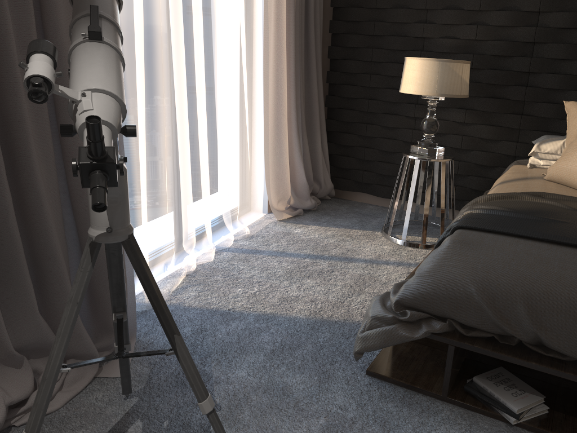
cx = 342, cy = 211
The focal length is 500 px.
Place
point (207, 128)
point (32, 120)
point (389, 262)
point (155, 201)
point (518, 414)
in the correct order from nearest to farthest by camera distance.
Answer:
1. point (32, 120)
2. point (518, 414)
3. point (155, 201)
4. point (207, 128)
5. point (389, 262)

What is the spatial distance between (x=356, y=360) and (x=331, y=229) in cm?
179

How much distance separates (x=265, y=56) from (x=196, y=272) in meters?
1.50

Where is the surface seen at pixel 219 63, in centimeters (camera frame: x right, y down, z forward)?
(-68, -81, 273)

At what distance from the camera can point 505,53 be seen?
3.52m

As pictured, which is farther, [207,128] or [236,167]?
[236,167]

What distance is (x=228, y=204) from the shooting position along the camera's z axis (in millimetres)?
3043

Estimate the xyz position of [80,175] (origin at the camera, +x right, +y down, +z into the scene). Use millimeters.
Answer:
(-427, -59, 808)

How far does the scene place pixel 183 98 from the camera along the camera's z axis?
2.45m

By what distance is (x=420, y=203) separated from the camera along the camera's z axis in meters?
4.07

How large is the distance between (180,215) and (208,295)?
1.51 ft

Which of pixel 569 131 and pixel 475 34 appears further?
pixel 475 34

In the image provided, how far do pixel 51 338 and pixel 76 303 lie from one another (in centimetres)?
67

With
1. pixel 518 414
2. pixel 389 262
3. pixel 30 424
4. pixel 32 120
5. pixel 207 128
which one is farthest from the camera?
pixel 389 262

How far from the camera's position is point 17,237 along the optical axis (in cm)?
154

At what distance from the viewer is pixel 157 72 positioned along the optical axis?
2.28 meters

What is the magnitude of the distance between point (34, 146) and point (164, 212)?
0.97 meters

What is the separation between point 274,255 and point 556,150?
6.18 ft

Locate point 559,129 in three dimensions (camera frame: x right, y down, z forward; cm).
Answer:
(153, -58, 351)

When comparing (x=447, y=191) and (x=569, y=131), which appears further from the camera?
(x=447, y=191)

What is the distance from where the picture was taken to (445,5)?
3.65 m

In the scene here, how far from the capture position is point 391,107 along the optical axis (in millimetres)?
4019

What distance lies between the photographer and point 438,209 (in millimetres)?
4101
